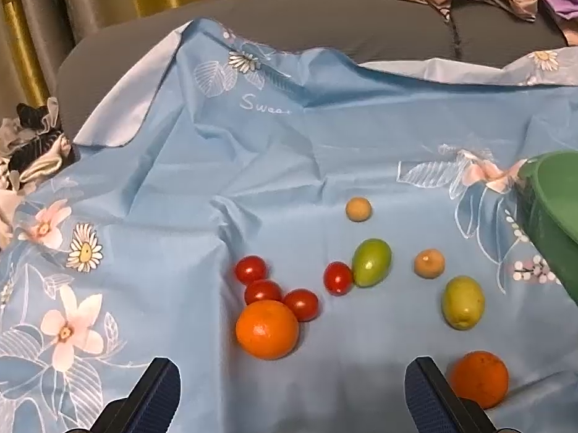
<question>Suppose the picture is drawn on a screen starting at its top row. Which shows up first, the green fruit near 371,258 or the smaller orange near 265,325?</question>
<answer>The green fruit.</answer>
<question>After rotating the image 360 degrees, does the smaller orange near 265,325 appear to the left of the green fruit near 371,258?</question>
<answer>Yes.</answer>
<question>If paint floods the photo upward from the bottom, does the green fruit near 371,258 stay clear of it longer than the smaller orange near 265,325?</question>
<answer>Yes.</answer>
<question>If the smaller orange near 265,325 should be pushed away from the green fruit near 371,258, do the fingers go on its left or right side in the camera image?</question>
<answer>Right.</answer>
